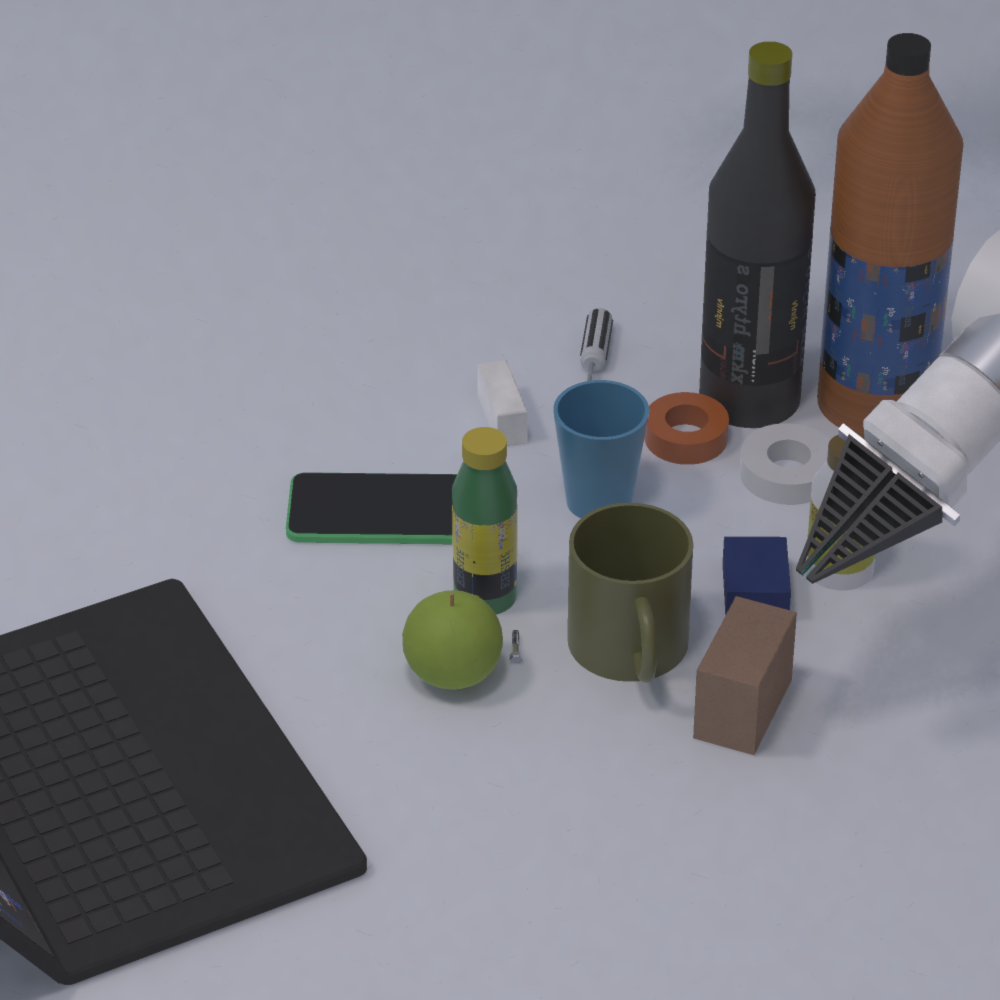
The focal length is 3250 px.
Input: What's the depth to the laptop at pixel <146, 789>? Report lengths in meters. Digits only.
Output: 2.10
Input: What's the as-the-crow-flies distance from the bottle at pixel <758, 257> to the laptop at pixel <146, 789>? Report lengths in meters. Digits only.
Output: 0.58
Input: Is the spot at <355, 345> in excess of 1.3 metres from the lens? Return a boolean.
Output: True
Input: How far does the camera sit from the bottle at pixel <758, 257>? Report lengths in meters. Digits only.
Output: 2.30
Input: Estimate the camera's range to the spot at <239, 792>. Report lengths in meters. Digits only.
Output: 2.10
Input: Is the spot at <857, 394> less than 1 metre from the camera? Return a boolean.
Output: False
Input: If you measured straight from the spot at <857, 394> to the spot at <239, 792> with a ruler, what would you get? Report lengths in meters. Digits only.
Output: 0.58
